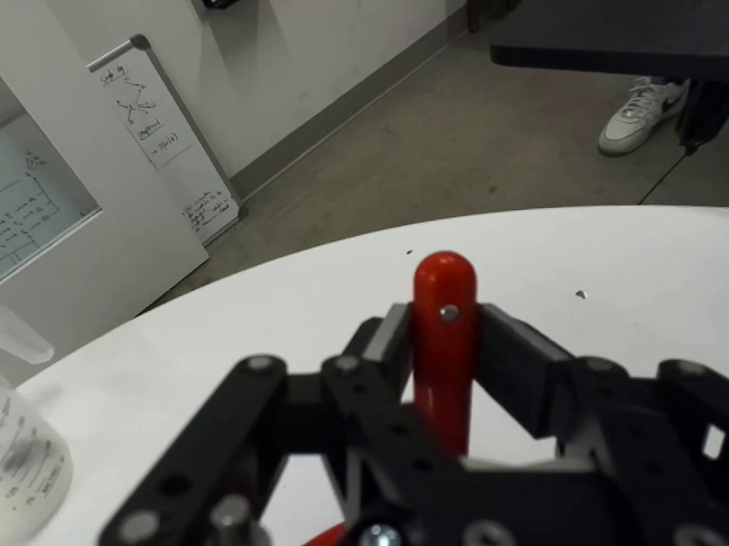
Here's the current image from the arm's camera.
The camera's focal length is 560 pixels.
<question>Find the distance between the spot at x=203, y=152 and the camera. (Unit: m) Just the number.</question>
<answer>1.630</answer>
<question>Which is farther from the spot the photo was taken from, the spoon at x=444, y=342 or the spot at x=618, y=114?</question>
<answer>spot at x=618, y=114</answer>
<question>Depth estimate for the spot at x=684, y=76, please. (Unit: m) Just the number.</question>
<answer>0.330</answer>
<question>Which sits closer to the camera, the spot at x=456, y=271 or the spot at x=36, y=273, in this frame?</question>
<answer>spot at x=456, y=271</answer>
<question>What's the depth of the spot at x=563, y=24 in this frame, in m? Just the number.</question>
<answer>0.379</answer>
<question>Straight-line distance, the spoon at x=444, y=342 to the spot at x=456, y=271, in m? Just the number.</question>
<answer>0.020</answer>
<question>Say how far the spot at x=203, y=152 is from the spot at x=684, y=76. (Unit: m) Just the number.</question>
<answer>1.479</answer>
